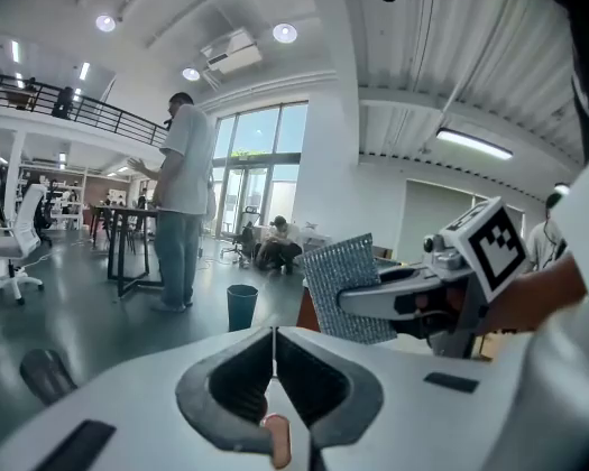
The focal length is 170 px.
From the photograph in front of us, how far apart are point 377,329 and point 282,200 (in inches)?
178.54

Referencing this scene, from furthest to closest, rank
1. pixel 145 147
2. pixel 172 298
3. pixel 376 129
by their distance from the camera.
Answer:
pixel 145 147 → pixel 376 129 → pixel 172 298

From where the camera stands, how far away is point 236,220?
496.8 cm

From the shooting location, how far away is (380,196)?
147.85 inches

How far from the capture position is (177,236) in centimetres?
103.9

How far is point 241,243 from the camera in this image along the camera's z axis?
3870mm

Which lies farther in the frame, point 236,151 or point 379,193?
point 236,151

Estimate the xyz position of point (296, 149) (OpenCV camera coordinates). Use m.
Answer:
(0.103, -2.436, 4.513)

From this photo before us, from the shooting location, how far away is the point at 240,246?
13.169 feet

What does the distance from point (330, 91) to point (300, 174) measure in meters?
2.636

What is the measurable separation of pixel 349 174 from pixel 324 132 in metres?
1.272

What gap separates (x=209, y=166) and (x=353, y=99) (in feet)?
6.579

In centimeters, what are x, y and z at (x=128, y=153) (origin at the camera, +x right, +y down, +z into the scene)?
(-519.7, -274.9, 355.9)

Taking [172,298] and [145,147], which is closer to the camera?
[172,298]

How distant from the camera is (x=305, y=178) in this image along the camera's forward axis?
4123 mm

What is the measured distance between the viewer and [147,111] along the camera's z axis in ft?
12.135

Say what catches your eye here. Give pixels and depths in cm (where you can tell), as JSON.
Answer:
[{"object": "person", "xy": [182, 202], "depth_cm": 99.3}, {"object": "knob", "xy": [277, 440]}]

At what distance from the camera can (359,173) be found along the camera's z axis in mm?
3859
